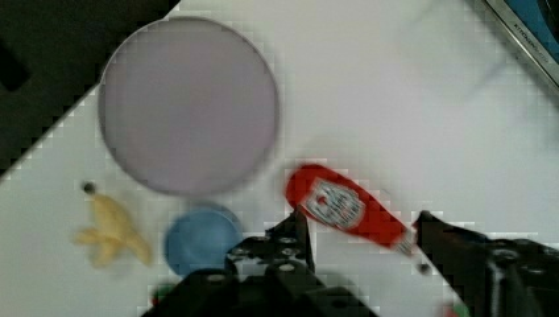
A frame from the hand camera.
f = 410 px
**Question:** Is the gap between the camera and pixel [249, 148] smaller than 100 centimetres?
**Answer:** Yes.

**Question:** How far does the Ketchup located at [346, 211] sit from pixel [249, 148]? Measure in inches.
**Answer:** 6.3 inches.

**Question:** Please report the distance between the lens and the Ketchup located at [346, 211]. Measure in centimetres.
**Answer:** 56.1 centimetres.

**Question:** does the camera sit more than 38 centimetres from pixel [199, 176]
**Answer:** Yes.

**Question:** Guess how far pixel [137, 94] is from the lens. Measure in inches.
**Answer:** 21.7 inches.

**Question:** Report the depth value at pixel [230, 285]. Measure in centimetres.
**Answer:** 10.1 centimetres.

